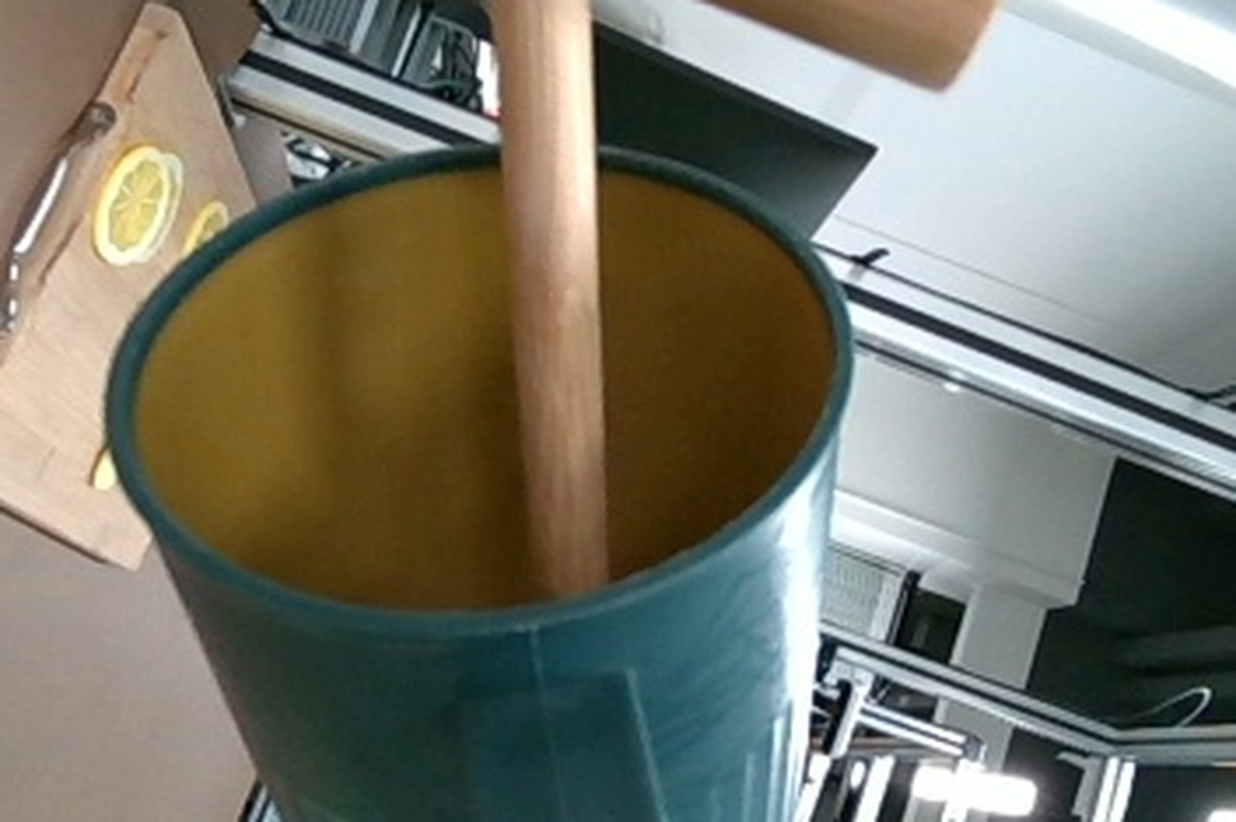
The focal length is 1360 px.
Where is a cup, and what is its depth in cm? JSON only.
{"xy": [477, 743], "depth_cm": 12.0}
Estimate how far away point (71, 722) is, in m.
0.934
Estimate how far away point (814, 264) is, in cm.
15.8
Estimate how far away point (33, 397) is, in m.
0.633
